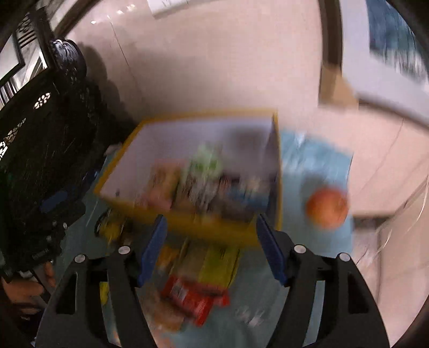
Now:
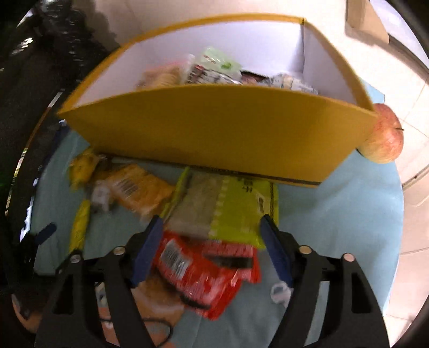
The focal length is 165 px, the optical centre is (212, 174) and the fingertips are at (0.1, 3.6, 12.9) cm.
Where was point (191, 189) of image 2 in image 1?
[189, 253]
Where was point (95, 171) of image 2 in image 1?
[122, 232]
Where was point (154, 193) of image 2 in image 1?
[167, 255]
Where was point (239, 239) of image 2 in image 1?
[214, 283]
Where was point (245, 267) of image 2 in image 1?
[219, 296]
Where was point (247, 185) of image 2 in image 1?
[221, 252]
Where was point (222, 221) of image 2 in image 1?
[206, 273]
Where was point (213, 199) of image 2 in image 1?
[201, 260]
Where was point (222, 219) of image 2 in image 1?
[205, 271]
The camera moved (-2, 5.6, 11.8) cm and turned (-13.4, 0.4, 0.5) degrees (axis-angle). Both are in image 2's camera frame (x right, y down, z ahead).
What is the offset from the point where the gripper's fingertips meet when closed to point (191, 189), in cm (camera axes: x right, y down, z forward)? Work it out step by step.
Match in image 1: (189, 253)
Lens distortion: too large to triangulate
Depth ≈ 16.1 cm
Right of the camera = (x − centre x) × depth / focal length = (191 − 212) × 16.1 / 165 = -2.0 cm
Down from the camera = (y − centre y) × depth / focal length = (189 − 174) × 16.1 / 165 = 1.5 cm
Offset = (right, down, depth) − fingertips = (-2.0, 1.5, 16.1) − (0.1, 3.6, 12.9) = (-2.1, -2.1, 3.2) cm
Between the fingers? no
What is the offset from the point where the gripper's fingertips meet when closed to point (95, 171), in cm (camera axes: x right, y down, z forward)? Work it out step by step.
Match in image 1: (122, 232)
Lens distortion: too large to triangulate
Depth ≈ 20.3 cm
Right of the camera ≈ -17.6 cm
Down from the camera ≈ -0.6 cm
Offset = (right, down, depth) − fingertips = (-17.6, -0.6, 20.3) − (0.1, 3.6, 12.9) = (-17.7, -4.2, 7.4) cm
Between the fingers? no
